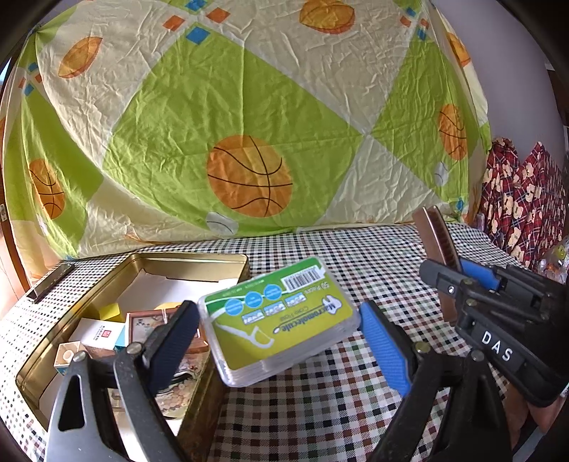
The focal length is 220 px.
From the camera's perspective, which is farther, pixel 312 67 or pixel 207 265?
pixel 312 67

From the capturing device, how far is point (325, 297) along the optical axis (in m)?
0.109

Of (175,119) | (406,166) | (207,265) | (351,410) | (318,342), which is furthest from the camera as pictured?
(406,166)

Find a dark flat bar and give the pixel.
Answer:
(53,281)

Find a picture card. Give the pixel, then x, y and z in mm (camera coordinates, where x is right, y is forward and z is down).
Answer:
(149, 322), at (-114, 147, 77)

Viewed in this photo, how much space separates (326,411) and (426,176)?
0.531m

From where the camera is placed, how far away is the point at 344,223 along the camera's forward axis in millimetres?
462

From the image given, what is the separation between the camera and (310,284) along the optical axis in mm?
115

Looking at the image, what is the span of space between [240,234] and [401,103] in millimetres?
468

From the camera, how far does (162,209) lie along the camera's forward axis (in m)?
0.385

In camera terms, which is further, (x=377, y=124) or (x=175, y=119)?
(x=377, y=124)

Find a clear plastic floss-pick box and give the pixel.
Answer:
[281,320]

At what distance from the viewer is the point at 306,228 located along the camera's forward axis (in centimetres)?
45.3

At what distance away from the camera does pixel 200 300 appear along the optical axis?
4.15 inches

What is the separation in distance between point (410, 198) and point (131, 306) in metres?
0.582

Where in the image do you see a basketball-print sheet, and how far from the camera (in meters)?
(248, 106), 0.333 meters

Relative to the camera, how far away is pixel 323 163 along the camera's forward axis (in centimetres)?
39.6

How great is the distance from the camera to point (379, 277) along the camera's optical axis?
292 mm

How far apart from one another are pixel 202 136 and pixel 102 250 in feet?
1.114

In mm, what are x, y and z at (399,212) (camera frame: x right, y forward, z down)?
(271, 465, -46)

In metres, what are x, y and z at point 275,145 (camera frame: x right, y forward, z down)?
(-0.016, 0.368, -0.153)

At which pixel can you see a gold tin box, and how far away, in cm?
(199, 261), 27.8 cm
